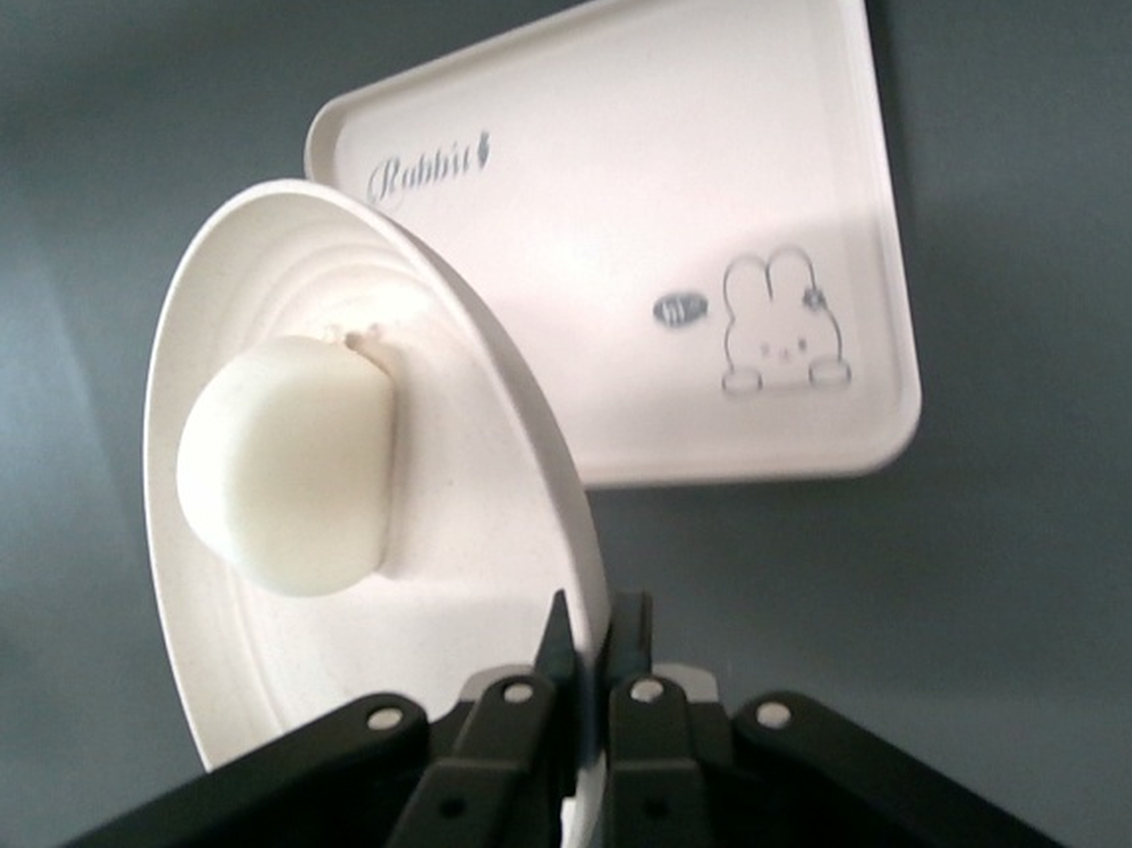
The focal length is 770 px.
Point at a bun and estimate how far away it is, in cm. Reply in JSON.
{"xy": [292, 464], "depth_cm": 18.1}
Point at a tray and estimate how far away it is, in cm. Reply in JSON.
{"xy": [651, 239], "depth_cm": 36.0}
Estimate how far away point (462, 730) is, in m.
0.111
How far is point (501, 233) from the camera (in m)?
0.393
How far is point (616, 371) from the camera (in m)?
0.383
